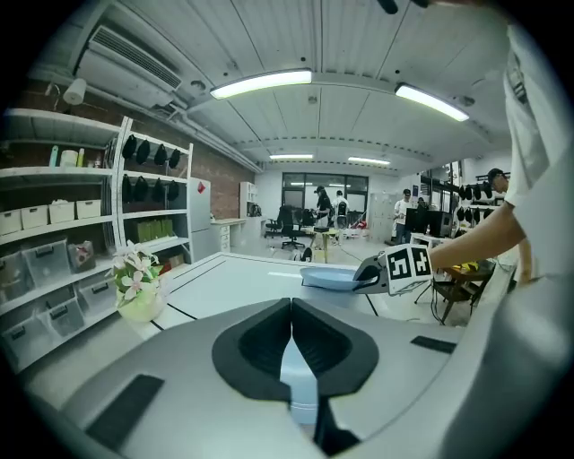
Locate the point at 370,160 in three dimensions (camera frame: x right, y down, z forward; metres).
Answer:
(2.287, -2.025, 3.306)

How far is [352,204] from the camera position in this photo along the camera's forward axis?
4.71m

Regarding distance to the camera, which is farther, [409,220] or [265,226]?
[265,226]

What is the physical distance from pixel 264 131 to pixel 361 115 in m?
2.21

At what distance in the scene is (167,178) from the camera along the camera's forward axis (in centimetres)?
129.4

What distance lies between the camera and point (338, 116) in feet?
7.01

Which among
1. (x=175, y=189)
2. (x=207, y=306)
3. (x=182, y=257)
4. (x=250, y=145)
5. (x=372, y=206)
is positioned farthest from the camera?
(x=372, y=206)

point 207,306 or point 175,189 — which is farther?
point 175,189

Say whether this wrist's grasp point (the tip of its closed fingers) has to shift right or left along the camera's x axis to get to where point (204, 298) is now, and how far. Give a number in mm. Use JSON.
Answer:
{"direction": "left", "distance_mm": 277}

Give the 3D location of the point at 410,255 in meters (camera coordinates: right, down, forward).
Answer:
(0.224, 0.047, 0.205)

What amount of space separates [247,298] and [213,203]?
11.441ft

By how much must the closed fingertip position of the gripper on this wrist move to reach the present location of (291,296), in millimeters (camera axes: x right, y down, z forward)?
(-4, 160, 309)

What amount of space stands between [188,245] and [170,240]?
312 millimetres

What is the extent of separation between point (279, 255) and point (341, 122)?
3222mm

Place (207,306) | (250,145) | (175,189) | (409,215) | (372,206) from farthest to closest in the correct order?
1. (372,206)
2. (250,145)
3. (409,215)
4. (175,189)
5. (207,306)

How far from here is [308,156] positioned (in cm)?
353.1

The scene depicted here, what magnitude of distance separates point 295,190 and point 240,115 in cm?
307.7

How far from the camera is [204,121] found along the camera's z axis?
215.5 centimetres

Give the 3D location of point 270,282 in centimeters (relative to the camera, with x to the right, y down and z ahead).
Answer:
(-7.7, 19.8, 49.6)

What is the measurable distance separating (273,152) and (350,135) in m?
2.48

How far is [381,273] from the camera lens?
27.4cm

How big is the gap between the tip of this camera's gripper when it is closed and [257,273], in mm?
489

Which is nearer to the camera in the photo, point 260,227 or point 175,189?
point 175,189

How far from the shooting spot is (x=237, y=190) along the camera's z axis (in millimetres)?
4290

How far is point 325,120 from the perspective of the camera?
2.32 metres

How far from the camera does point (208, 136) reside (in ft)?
7.33

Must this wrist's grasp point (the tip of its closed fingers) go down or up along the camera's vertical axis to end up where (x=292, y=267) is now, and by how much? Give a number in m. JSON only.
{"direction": "down", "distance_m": 0.121}
